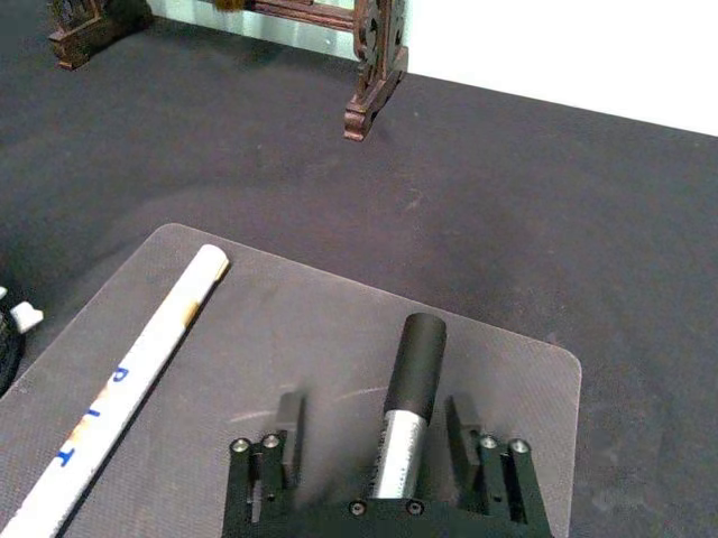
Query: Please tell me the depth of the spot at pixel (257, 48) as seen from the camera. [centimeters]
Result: 37.6 centimeters.
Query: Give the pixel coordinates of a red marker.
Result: I don't see any red marker in this image.
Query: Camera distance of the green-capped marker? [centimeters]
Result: I don't see a green-capped marker.
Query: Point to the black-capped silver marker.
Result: (410, 416)
